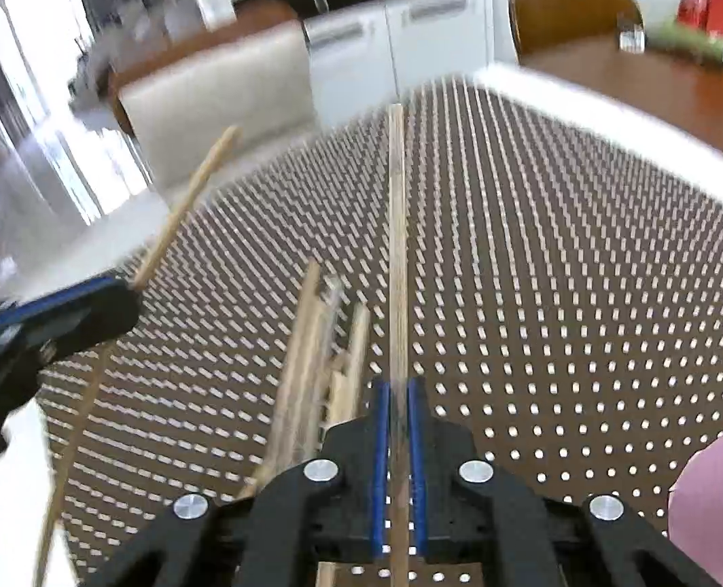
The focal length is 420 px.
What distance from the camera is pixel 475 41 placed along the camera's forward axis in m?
1.24

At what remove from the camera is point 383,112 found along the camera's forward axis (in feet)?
1.32

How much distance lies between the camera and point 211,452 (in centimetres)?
19.9

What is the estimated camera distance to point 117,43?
3.38 meters

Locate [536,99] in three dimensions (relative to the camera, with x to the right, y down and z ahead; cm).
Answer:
(18.0, -20.4, 37.9)

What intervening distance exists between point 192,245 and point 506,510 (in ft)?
1.01

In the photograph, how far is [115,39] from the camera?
3418 mm

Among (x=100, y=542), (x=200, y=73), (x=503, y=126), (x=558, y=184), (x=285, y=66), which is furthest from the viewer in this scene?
(x=285, y=66)

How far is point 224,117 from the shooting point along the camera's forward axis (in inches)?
30.45

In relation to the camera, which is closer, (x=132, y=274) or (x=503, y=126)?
(x=132, y=274)

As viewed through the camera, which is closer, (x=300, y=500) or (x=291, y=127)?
(x=300, y=500)

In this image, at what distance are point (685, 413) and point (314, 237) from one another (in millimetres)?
256

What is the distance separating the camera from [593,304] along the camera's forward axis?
0.694 feet

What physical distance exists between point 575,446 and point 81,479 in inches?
10.78

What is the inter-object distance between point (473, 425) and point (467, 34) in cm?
142.1

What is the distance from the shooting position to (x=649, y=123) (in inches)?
12.90

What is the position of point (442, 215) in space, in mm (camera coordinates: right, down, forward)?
(56, -54, 282)

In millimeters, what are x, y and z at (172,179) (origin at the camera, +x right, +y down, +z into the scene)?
(-394, -232, 787)

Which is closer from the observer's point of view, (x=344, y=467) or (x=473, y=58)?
(x=344, y=467)

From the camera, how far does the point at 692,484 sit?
13.2 cm

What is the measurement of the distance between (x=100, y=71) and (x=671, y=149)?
15.988 feet

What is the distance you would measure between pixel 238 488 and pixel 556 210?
0.26m

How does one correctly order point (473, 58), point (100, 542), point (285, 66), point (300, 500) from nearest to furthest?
point (300, 500), point (100, 542), point (285, 66), point (473, 58)
